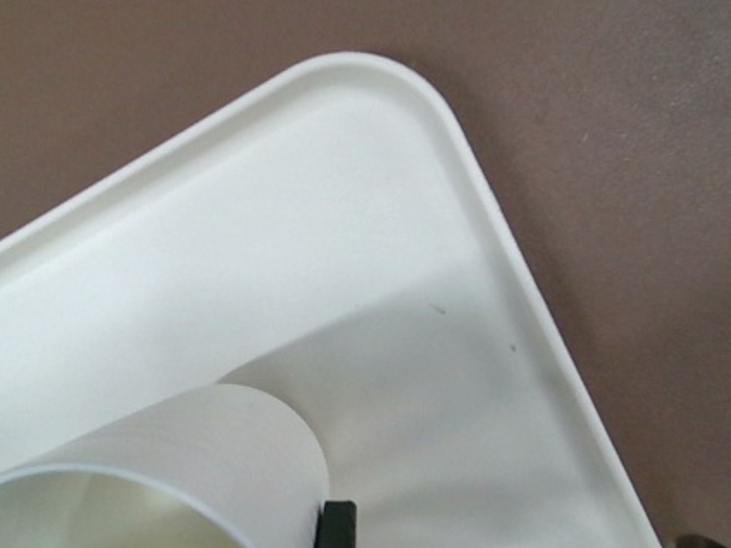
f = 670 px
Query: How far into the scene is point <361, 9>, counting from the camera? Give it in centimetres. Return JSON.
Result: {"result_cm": 19.0}
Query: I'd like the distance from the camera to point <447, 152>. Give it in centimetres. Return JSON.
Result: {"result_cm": 18.3}
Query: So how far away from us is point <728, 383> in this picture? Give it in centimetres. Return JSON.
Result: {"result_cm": 17.7}
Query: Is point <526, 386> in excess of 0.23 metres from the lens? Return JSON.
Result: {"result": false}
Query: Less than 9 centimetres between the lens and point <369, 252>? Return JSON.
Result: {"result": false}
